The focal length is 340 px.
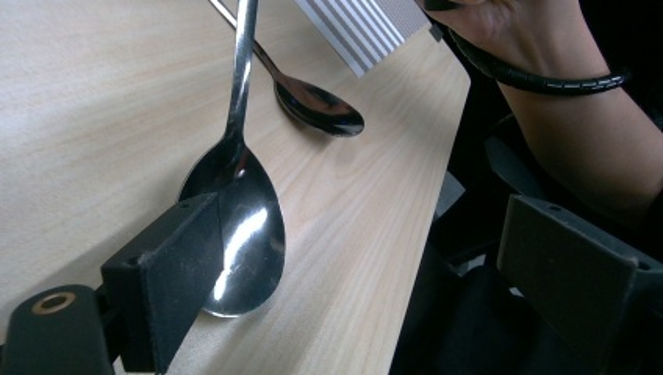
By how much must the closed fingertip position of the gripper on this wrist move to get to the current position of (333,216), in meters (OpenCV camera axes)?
(-0.009, 0.006, 0.046)

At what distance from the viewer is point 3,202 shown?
0.270ft

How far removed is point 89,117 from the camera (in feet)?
0.344

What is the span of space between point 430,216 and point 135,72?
0.179m

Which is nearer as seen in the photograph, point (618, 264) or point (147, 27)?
point (618, 264)

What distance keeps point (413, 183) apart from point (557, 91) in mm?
113

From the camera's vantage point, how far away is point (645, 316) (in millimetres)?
63

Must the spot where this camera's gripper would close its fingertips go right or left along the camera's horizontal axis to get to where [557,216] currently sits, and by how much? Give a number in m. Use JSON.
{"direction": "right", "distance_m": 0.044}

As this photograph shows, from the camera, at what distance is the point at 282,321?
0.118m

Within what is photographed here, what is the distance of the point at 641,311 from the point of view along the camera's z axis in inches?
2.48

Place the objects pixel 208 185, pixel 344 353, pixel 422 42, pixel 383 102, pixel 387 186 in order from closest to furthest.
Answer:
pixel 208 185
pixel 344 353
pixel 387 186
pixel 383 102
pixel 422 42

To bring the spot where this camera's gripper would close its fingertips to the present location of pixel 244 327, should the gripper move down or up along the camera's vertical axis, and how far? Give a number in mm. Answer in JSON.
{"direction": "down", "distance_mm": 37}

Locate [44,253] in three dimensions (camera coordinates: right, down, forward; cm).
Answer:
(-7.1, 1.6, 8.3)

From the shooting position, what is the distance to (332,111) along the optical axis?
0.172m

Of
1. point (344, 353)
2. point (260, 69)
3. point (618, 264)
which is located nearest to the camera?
point (618, 264)

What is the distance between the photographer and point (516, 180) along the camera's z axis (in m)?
0.411

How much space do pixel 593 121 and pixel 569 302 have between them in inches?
9.64

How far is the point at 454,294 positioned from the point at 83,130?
0.274 metres

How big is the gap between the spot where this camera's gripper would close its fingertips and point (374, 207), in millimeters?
72

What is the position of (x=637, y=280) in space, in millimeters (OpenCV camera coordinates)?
(56, 17, 61)

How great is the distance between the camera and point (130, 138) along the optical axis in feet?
0.363

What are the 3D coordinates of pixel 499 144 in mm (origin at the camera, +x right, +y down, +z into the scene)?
(220, -57, 443)

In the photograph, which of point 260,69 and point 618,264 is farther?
point 260,69

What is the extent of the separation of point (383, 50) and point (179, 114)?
0.220 metres

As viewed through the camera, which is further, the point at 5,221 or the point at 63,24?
the point at 63,24

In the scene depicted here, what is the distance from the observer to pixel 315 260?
0.460 feet
